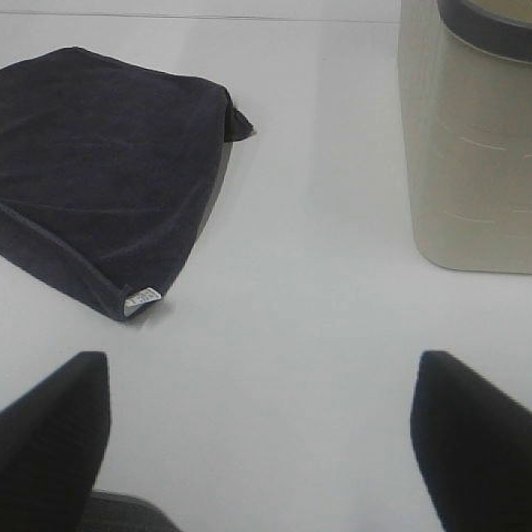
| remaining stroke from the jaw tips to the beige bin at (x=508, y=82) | 20.2 cm |
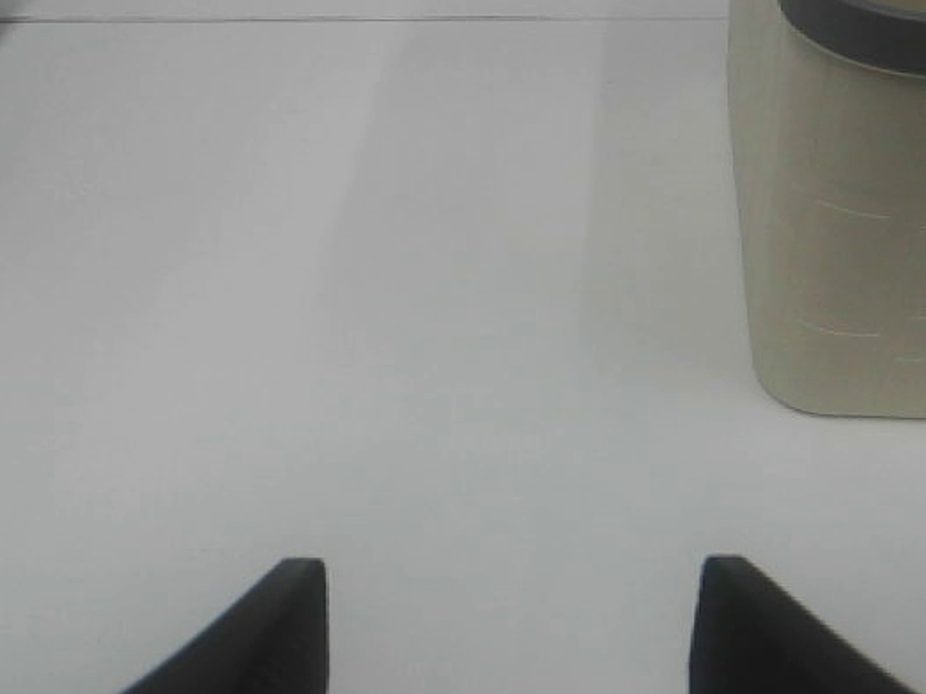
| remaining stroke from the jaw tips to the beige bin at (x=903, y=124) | 20.1 cm |
